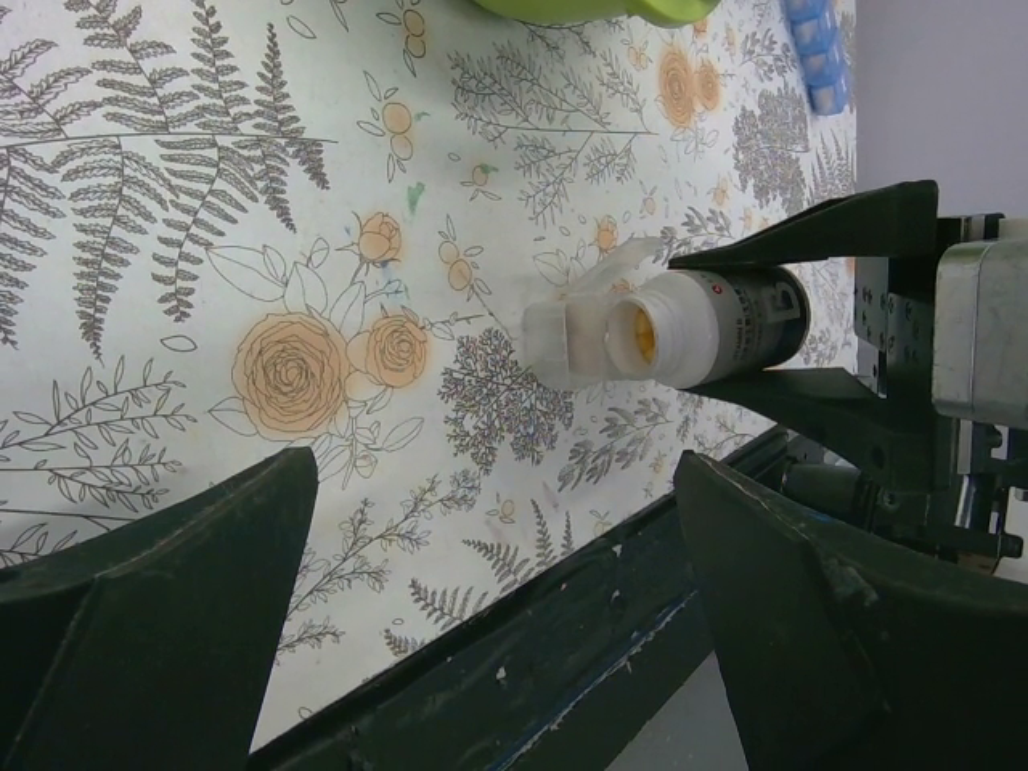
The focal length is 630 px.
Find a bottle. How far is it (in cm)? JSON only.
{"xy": [694, 328], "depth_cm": 25.0}
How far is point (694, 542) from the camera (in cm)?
14.0
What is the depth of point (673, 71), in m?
0.36
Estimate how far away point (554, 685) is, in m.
0.31
